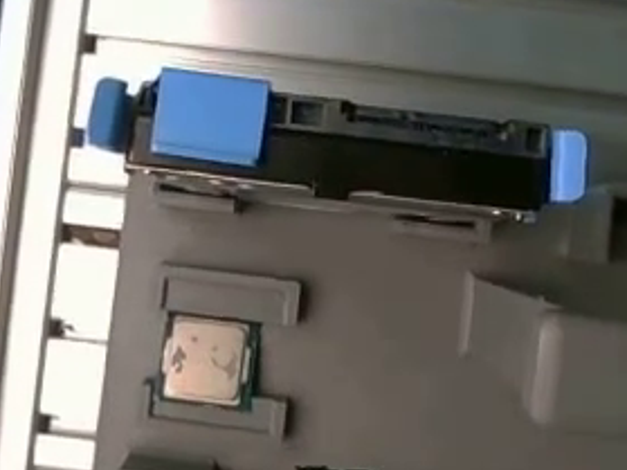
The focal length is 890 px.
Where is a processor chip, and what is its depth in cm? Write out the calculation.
Pixel: (203, 351)
Endpoints: (162, 356), (249, 365)
Size in pixels = √((249 - 162)² + (365 - 356)²) = 87 px
Real size ≈ 3.5 cm
Distance from the camera = focal length × real size / size in pixels = 890 × 3.5 / 87 = 35.8 cm
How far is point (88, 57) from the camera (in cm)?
37.4
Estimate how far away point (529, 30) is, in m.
0.37
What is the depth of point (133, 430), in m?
0.36
